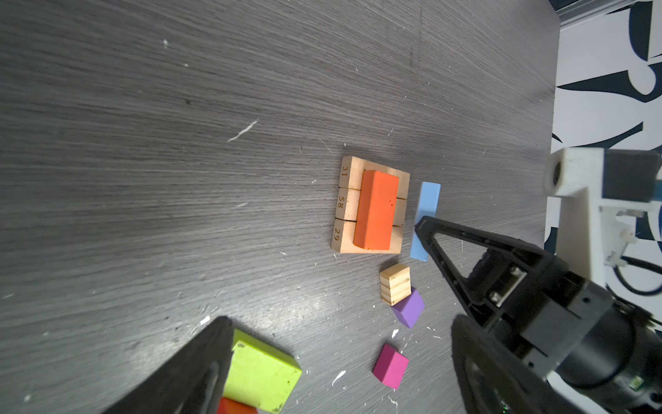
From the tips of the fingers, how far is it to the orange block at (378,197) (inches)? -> 4
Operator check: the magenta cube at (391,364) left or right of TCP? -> right
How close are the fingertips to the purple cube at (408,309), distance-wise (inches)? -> 7
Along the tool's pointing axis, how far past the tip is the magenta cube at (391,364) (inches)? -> 3
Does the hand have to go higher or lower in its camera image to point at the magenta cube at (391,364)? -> down
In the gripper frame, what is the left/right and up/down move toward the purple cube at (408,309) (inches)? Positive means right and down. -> (3, 5)
